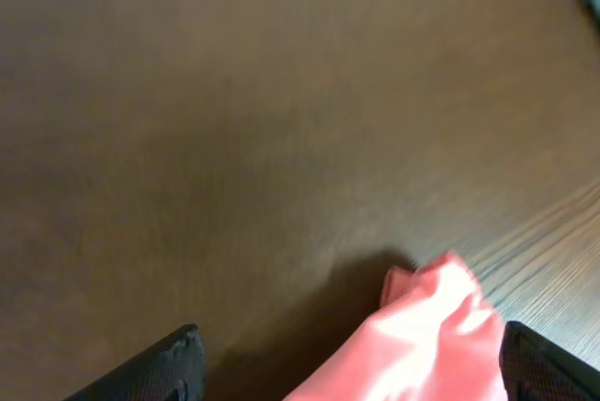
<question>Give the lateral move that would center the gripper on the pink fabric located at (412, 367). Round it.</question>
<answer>About 0.03 m right.</answer>
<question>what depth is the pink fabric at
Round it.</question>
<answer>About 0.17 m.</answer>
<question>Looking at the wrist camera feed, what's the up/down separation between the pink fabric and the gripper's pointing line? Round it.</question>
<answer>Shift 0.06 m down to line up.</answer>
